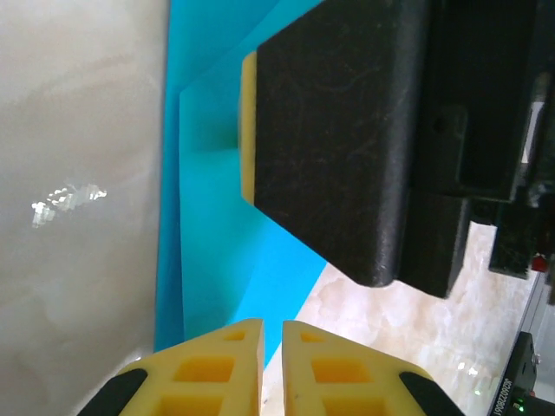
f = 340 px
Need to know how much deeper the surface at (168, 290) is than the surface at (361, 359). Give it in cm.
3.3
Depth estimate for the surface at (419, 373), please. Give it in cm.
6.3
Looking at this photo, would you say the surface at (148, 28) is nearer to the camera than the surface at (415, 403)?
No.
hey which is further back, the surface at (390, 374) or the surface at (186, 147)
surface at (186, 147)
